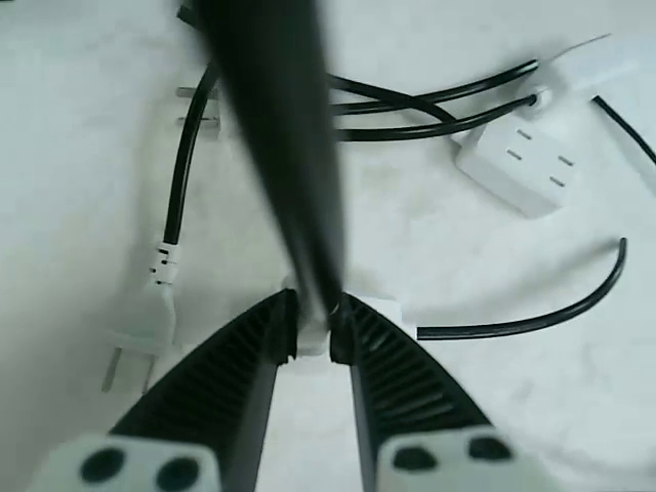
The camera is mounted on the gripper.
At full length, the outlet socket located at (518, 163) measures close to 4.9cm.
Side to side, the width of the outlet socket located at (518, 163) is about 3.4cm.
